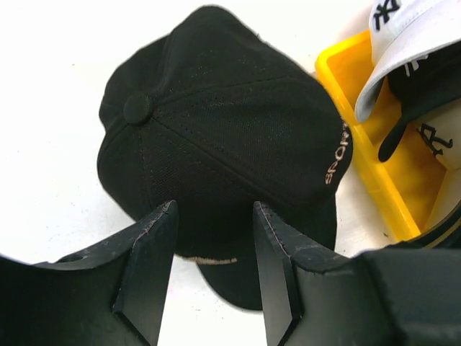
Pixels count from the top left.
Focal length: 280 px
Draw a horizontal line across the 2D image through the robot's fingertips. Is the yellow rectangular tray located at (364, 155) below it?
No.

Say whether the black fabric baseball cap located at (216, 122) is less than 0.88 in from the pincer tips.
No.

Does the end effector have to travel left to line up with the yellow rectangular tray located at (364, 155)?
No.

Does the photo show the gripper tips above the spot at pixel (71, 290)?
Yes.

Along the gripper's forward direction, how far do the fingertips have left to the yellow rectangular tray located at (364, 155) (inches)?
5.9 in.

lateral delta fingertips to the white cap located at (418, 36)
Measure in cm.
17.1 cm to the right.

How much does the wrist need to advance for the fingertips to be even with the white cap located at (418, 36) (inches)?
6.5 in.

